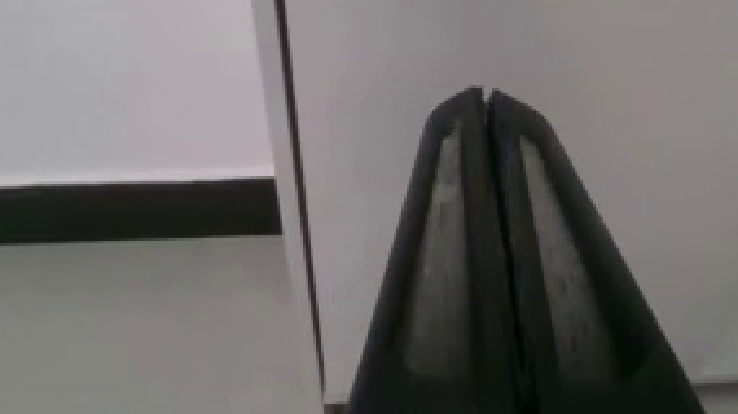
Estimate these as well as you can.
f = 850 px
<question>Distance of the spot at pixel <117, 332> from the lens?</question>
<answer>Roughly 77.2 cm.</answer>
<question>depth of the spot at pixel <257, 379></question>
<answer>Somewhere near 74.0 cm.</answer>
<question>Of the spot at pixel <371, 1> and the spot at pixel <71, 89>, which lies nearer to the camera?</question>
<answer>The spot at pixel <371, 1>.</answer>
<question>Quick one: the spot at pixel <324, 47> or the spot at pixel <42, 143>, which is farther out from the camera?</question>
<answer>The farther one is the spot at pixel <42, 143>.</answer>
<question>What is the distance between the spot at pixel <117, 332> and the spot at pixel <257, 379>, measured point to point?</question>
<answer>They're about 13.5 cm apart.</answer>
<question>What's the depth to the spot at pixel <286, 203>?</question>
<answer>39.9 cm.</answer>
